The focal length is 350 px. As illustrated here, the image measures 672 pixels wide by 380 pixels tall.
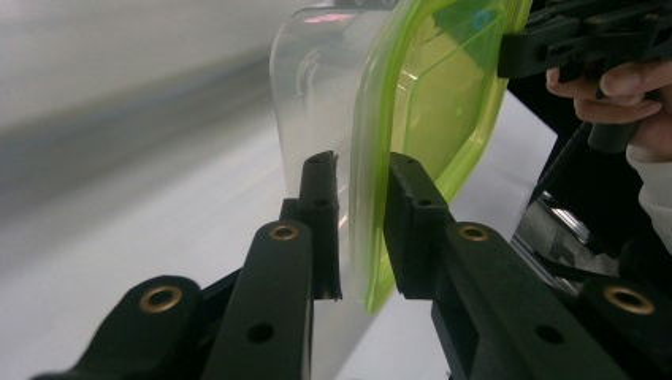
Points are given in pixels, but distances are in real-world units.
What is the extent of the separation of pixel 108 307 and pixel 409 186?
6.43 inches

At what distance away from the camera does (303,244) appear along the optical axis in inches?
2.75

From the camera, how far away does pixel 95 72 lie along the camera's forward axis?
0.217m

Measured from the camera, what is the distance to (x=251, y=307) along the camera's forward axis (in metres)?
0.055

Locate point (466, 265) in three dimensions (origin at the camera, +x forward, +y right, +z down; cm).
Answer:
(6.5, 2.5, 1.4)

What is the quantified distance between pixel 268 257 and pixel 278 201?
0.578ft

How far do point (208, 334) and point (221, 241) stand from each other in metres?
0.155

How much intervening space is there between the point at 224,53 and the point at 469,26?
196 millimetres

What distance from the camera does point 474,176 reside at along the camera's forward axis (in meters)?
0.354

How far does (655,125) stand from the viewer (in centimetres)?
24.3

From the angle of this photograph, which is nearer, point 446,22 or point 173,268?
point 446,22

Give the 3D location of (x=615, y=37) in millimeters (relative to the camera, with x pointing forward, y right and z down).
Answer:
(174, 142, -78)

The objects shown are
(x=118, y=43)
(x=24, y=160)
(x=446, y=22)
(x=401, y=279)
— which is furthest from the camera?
(x=118, y=43)

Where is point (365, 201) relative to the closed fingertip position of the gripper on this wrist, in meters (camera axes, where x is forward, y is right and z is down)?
(-0.005, 0.004, 0.008)

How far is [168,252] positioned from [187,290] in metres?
0.150

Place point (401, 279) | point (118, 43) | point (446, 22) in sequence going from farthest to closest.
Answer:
point (118, 43) → point (446, 22) → point (401, 279)

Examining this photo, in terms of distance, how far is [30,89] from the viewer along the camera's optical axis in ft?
0.634

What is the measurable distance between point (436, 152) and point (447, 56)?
0.176ft

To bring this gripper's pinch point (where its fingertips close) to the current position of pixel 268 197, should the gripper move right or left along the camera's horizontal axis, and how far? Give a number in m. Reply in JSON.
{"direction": "left", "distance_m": 0.052}

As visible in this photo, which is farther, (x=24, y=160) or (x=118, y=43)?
(x=118, y=43)

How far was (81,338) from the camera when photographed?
15.7 centimetres

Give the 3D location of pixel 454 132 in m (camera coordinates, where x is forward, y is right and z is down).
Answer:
(0.204, 0.070, -0.035)

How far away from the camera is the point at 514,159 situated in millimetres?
405

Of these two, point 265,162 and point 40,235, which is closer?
point 40,235

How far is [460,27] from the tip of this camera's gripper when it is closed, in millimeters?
107

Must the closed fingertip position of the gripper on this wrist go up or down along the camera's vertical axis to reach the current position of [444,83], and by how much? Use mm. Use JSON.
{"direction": "up", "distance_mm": 51}

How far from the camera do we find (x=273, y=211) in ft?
0.773
